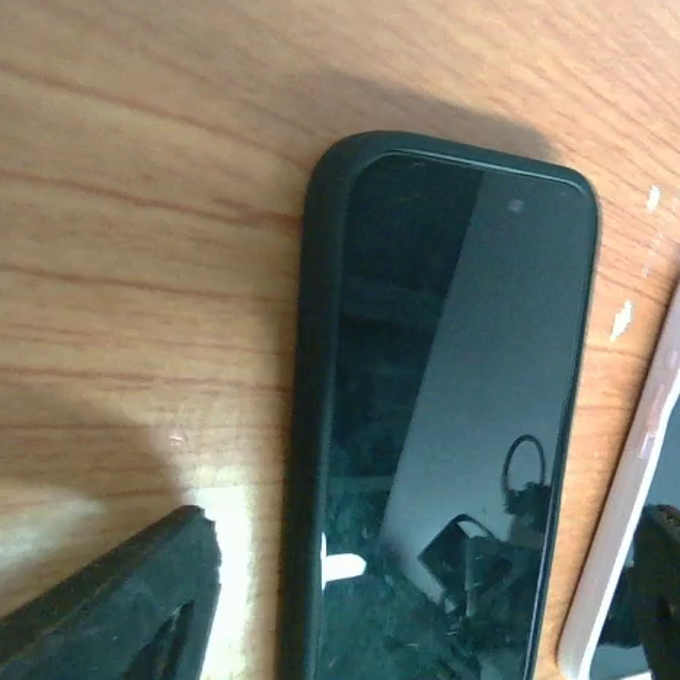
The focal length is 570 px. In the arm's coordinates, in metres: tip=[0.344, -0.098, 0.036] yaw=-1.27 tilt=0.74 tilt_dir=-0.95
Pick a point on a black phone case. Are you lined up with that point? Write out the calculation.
Black phone case: at (315, 420)
Where the gripper would land, going straight down: (362, 499)
Offset right in the image ≈ -0.008 m
Offset up in the image ≈ 0.018 m
Image right, in the arm's axes = (cos(yaw), sin(yaw)) = (cos(-1.27), sin(-1.27)) = (0.296, -0.955)
Image up, in the arm's axes = (-sin(yaw), cos(yaw)) = (0.955, 0.296)
Move = offset right × image right + offset up × image up = -0.008 × (0.296, -0.955) + 0.018 × (0.955, 0.296) = (0.015, 0.013) m
Goal = tip + move = (0.344, -0.098) + (0.015, 0.013) = (0.359, -0.085) m
Length of the move = √(0.015² + 0.013²) = 0.01985 m
Lined up (within 0.02 m)? 0.01985 < 0.02, so yes
